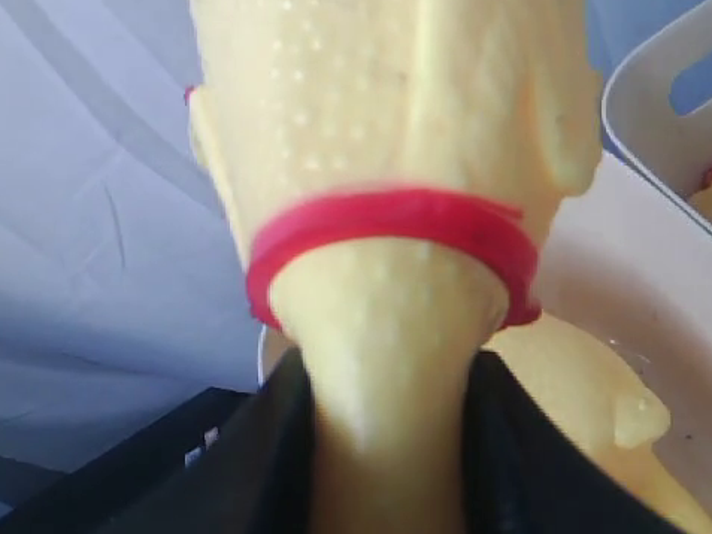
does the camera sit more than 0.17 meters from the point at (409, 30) no
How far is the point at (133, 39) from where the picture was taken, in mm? roughly 421 millimeters
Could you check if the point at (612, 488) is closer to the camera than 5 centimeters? no
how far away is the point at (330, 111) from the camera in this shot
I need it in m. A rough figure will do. roughly 0.10 meters
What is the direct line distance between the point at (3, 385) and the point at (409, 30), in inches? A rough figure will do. roughly 27 inches
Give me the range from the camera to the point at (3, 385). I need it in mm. roughly 696 millimeters
